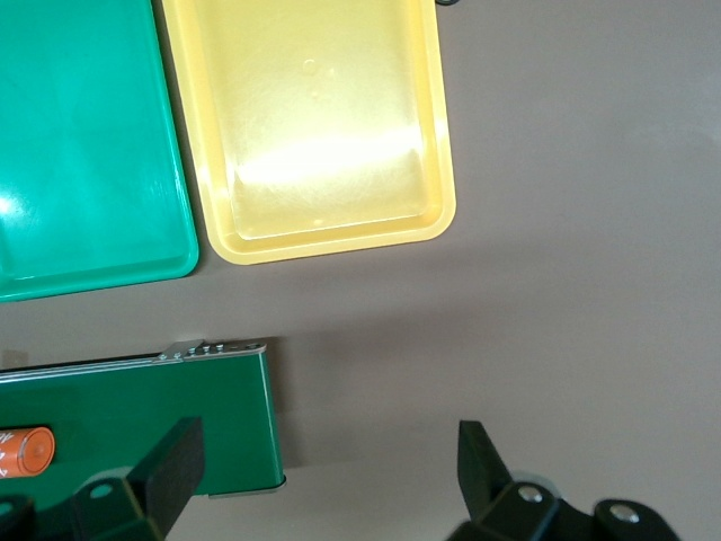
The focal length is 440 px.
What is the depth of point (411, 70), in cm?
45.8
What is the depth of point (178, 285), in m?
0.494
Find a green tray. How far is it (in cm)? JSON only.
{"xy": [96, 216], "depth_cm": 48.1}
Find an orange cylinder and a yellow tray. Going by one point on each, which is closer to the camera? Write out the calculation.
Orange cylinder: at (26, 448), depth ~ 41.9 cm
Yellow tray: at (313, 100), depth ~ 46.4 cm
Comparison: 41.9 < 46.4
Closer to the camera: orange cylinder
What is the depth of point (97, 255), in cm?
48.7
